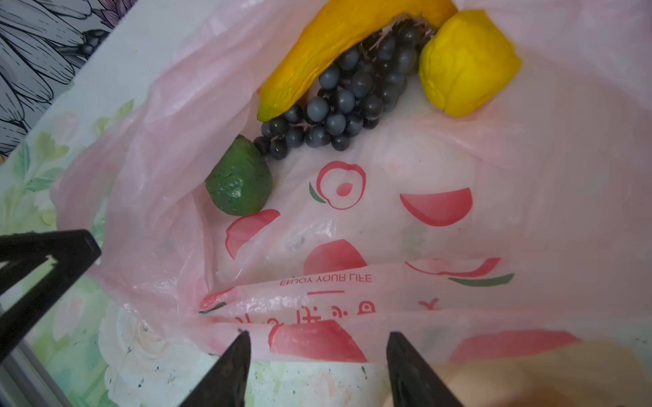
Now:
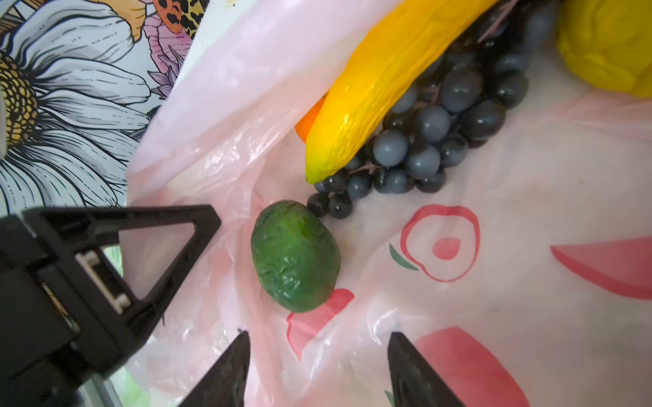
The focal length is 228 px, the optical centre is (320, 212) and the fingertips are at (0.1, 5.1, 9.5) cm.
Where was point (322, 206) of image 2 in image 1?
[265, 147]
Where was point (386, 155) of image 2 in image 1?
[315, 112]
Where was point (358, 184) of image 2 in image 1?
[294, 135]
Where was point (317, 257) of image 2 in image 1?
[256, 171]
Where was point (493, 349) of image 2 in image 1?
[362, 253]
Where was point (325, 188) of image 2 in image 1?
[269, 132]
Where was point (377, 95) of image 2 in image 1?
[311, 58]
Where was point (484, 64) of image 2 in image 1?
[381, 77]
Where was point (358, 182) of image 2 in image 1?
[295, 134]
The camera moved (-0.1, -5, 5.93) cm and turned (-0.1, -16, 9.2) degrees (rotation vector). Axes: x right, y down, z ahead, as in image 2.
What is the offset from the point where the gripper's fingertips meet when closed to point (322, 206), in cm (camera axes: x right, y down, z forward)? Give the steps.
Match in image 1: (265, 147)
Lens distortion: small, but non-square pixels can throw off triangulation
Estimated depth ~ 17.2 cm
Right of the camera = (x - centre x) * depth / focal length = (322 - 320) * 17.2 / 228 = 0.2 cm
Down from the camera = (y - centre y) * depth / focal length = (206 - 212) * 17.2 / 228 = -0.5 cm
From the fingertips = (right, down, depth) - fingertips = (0.2, -0.5, 17.2) - (0.1, 5.1, 9.5) = (0.1, -5.6, 7.7) cm
Between the fingers? no
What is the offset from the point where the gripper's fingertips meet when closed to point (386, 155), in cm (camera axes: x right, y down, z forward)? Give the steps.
Match in image 1: (315, 112)
Lens distortion: small, but non-square pixels can throw off triangulation
Estimated depth ~ 12.8 cm
Right of the camera ~ 3.8 cm
Down from the camera ~ -3.0 cm
From the fingertips = (right, down, depth) - fingertips = (3.8, -3.0, 12.8) - (0.1, 5.1, 9.5) = (3.7, -8.1, 3.3) cm
Between the fingers? no
